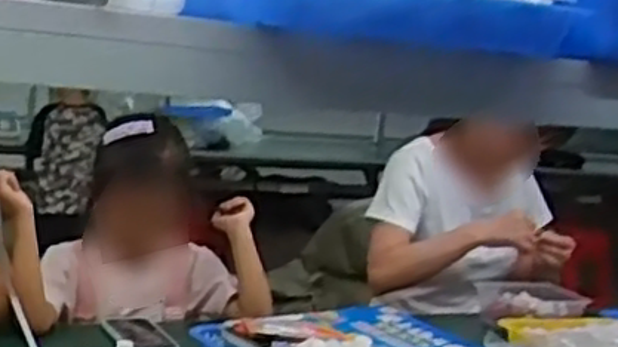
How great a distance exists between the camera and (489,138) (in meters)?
1.75

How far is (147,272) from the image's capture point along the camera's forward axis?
1399mm

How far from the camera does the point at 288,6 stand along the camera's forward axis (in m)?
0.55

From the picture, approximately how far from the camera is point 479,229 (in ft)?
5.71

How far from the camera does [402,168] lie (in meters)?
1.82

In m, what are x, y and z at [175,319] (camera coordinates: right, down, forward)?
(-0.210, 0.230, 1.432)

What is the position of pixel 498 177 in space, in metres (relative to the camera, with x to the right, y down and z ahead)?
(0.350, 0.009, 1.800)

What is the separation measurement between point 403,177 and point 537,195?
29.6cm

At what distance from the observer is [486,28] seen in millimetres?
614

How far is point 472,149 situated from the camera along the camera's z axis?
179.4cm

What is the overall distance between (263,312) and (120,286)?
22.2 cm

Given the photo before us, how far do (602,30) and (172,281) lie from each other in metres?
0.89

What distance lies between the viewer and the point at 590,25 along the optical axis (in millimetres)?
682

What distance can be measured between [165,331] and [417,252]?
0.62 m

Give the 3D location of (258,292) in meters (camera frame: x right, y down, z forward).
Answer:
(-0.079, 0.185, 1.426)

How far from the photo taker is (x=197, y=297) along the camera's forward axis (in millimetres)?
1457

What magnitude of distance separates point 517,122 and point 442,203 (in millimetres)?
225
